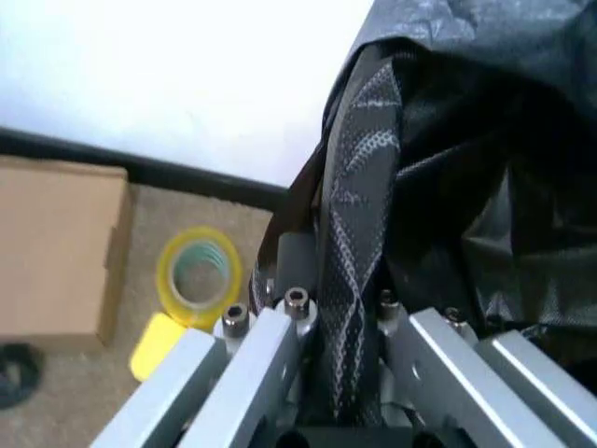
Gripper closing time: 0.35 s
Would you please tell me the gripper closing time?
0.35 s
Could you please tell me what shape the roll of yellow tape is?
A round ring
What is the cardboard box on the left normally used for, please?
Storing or shipping items
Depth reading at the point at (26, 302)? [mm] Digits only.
361
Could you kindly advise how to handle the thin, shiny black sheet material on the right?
Pull gently to avoid tearing it
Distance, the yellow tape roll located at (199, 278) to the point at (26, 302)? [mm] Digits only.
205
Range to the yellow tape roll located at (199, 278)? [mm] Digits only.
467
